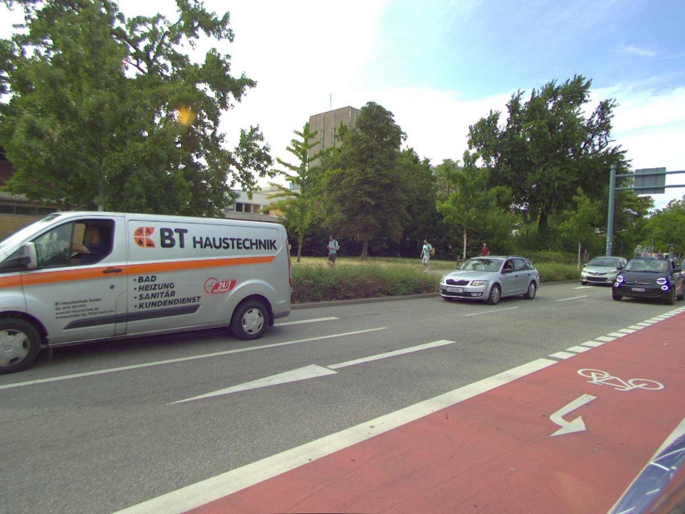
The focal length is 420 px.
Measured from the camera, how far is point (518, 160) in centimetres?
4755

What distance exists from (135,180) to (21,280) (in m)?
9.06

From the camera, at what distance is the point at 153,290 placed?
5903 millimetres

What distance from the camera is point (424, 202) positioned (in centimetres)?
4288

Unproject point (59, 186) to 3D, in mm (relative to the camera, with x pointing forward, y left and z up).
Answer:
(13160, 9043, 2154)

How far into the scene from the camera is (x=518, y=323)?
940 centimetres

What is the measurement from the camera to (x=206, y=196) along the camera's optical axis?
60.8 feet

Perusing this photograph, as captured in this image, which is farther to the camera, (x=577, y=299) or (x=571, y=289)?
(x=571, y=289)

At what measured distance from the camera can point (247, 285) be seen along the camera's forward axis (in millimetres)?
6899

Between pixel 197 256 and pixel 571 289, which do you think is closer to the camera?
pixel 197 256

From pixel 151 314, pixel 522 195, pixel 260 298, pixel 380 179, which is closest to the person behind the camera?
pixel 151 314

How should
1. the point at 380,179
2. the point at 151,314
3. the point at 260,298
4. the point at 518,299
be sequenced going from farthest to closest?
the point at 380,179
the point at 518,299
the point at 260,298
the point at 151,314

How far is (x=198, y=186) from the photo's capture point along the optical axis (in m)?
18.5

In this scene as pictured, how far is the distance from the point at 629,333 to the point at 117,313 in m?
9.05

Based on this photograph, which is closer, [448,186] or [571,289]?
[571,289]

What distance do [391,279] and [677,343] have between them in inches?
293

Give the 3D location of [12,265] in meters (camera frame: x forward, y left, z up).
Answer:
(4.86, 3.92, -0.10)

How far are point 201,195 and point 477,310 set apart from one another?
12.8m

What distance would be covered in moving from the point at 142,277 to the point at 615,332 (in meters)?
8.67

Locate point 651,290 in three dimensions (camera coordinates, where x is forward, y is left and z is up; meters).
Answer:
(14.51, -10.17, -1.07)

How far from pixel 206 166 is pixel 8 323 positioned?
588 inches

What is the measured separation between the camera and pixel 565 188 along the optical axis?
140 feet

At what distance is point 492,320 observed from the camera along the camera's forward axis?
9750mm
